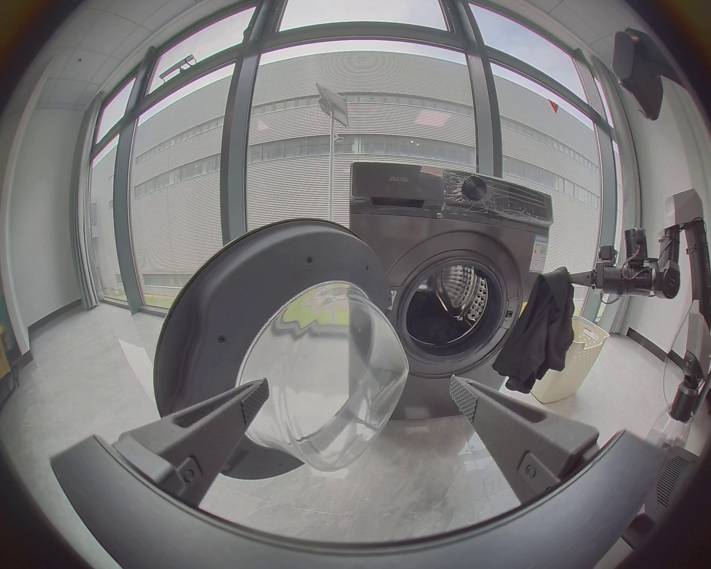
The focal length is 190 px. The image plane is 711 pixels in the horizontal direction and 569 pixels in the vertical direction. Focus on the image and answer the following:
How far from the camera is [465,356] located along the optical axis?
533mm

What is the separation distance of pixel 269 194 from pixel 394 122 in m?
0.81

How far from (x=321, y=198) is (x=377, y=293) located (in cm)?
81.1

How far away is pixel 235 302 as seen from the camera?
0.17 meters

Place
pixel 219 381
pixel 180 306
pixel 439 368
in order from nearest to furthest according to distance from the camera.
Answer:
pixel 180 306, pixel 219 381, pixel 439 368

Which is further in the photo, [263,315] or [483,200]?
[483,200]

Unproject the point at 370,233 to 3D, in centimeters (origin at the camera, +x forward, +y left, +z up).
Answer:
(43.7, -3.5, 11.8)

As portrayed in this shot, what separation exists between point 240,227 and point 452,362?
1251 mm

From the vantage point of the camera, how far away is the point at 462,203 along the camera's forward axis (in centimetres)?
39.3

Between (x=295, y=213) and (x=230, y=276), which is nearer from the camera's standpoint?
(x=230, y=276)

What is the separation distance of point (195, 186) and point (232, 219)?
1.263 ft

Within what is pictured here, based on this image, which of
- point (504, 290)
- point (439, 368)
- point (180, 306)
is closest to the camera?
point (180, 306)

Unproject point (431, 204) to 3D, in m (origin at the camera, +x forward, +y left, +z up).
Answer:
(0.402, -0.174, 0.182)

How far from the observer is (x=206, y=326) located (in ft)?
0.47

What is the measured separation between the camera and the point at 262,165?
3.125 ft

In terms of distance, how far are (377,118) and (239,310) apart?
1174 mm

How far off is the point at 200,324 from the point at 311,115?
1.24 m

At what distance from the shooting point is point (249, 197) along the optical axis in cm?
100.0

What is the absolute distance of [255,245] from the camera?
178 millimetres

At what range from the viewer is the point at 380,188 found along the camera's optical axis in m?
0.40

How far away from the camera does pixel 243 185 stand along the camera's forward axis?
98.3 centimetres

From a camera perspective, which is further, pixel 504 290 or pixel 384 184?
pixel 504 290

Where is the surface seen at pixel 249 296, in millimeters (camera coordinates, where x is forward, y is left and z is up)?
(176, 104, -12)
